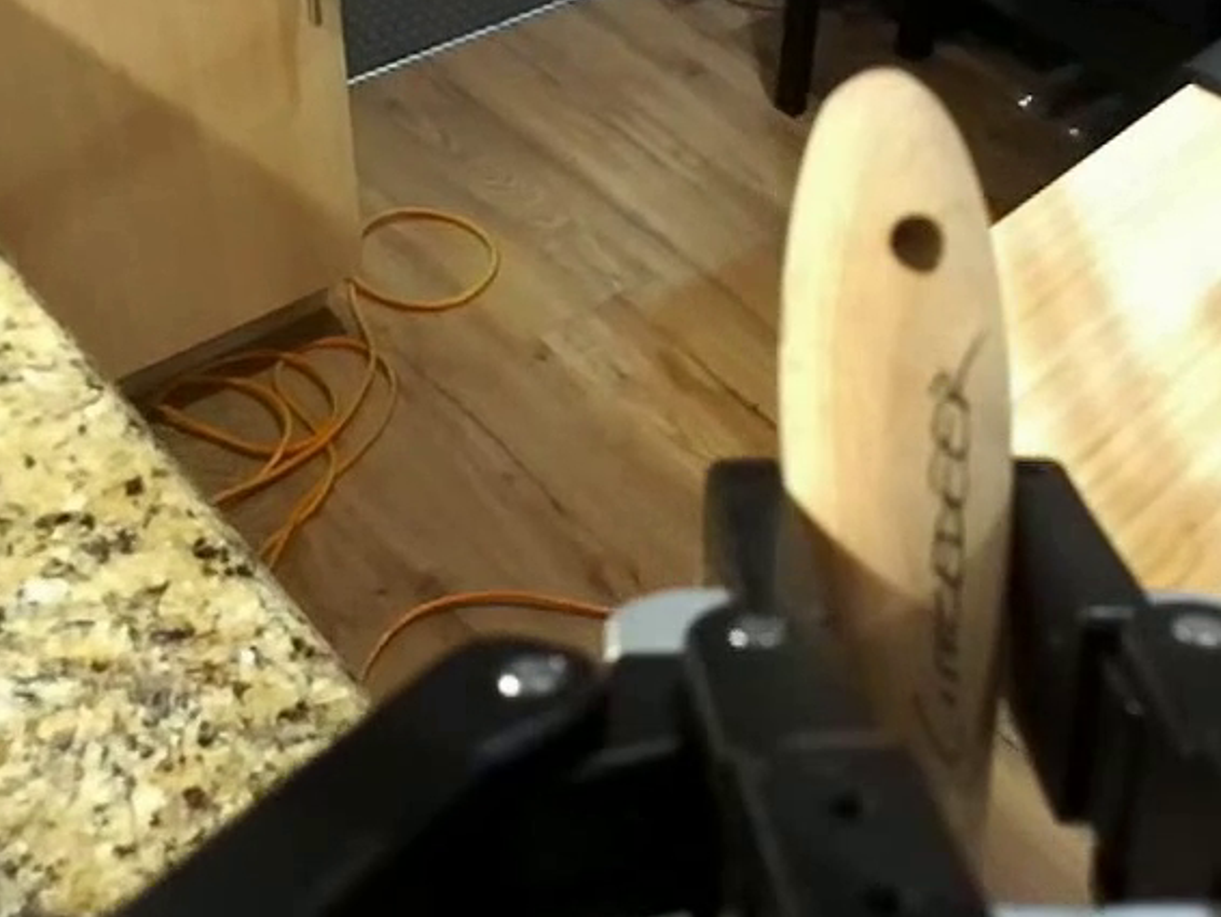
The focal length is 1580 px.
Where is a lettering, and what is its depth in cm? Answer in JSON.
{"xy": [958, 477], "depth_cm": 14.9}
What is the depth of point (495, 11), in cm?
225.9
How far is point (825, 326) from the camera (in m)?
0.150
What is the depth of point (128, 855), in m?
0.396
